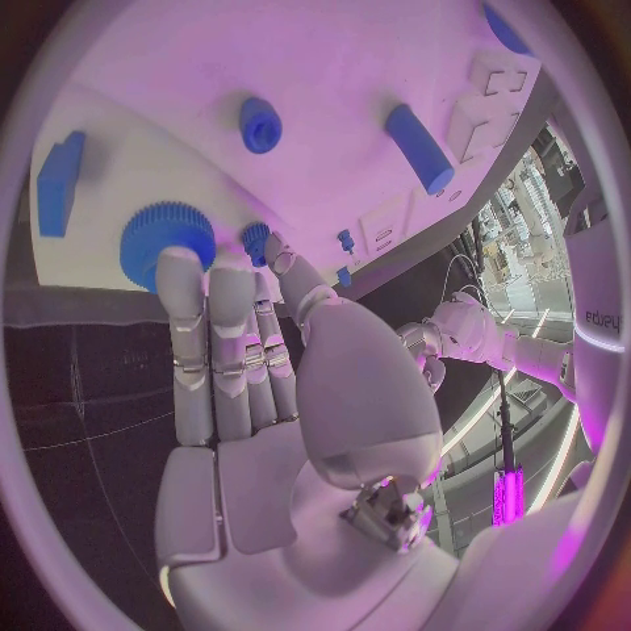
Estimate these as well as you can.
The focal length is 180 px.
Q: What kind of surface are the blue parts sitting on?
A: They are on a smooth white tabletop tinted by pinkish-purple light.
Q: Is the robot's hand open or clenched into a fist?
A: The hand is open, with its fingers extended rather than clenched.
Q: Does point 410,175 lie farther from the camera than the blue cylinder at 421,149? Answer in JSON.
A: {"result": true}
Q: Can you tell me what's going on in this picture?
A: A fisheye view shows a pale robotic hand reaching toward blue gears and other blue parts on a white surface, with another robotic arm in the background.
